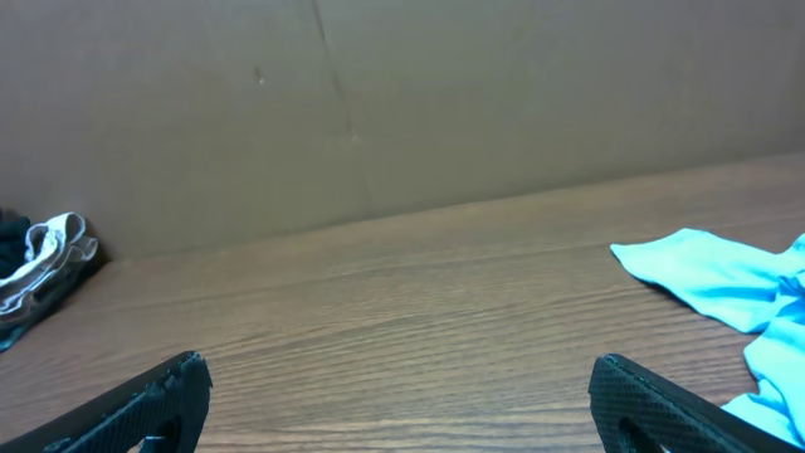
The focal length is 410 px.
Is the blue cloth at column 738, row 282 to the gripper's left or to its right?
Hmm, right.
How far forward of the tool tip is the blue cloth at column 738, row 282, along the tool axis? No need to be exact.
Around 9 in to go.
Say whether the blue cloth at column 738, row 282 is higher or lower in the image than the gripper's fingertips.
The blue cloth at column 738, row 282 is higher in the image.
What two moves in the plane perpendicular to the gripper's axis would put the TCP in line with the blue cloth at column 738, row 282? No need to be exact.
Shift 11 in to the right and 4 in down.
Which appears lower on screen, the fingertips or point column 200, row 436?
Point column 200, row 436 is lower in the 2D image.
